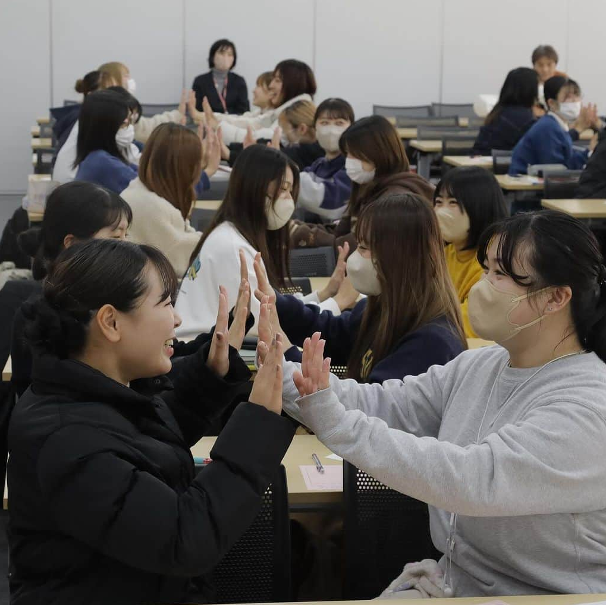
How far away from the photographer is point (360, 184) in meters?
4.76

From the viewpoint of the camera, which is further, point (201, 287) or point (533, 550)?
point (201, 287)

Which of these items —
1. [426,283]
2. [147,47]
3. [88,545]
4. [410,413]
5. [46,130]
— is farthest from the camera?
[147,47]

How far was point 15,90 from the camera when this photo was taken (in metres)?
10.8

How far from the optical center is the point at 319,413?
167cm

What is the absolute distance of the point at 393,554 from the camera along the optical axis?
2144 millimetres

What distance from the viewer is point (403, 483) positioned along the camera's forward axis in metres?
1.64

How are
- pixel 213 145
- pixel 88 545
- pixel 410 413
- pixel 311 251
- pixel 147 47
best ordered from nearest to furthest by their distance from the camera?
pixel 88 545 → pixel 410 413 → pixel 311 251 → pixel 213 145 → pixel 147 47

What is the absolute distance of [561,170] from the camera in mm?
7142

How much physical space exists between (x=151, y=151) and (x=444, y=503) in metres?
3.01

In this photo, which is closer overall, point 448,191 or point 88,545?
point 88,545

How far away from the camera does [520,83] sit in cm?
803

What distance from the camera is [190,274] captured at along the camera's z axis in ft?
11.0

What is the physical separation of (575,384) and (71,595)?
0.91 m

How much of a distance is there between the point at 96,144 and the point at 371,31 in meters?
7.00

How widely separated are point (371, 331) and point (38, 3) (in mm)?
9228

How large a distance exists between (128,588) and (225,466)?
0.27 meters

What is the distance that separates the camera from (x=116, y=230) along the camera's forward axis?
9.71 ft

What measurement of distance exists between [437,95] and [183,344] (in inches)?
369

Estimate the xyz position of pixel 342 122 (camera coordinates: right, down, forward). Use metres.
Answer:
(0.24, -1.10, 5.95)

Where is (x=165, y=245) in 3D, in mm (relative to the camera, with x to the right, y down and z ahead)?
(-604, -249, 4287)

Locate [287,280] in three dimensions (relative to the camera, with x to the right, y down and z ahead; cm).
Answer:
(-6, -8, 381)

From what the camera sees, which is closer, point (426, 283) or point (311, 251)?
point (426, 283)
